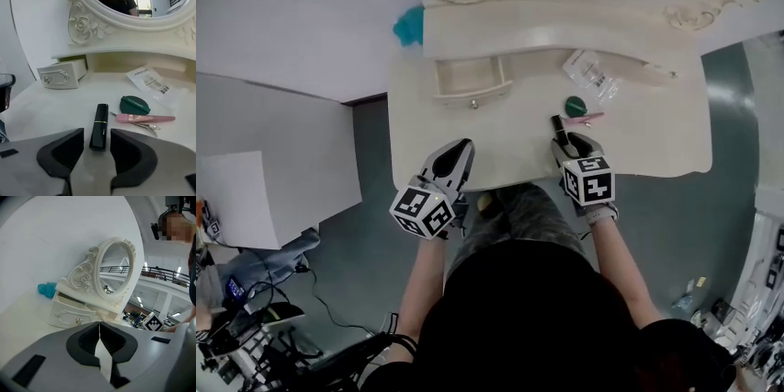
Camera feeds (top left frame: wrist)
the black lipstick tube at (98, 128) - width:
0.8 inches
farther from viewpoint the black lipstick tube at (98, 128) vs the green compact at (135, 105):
The green compact
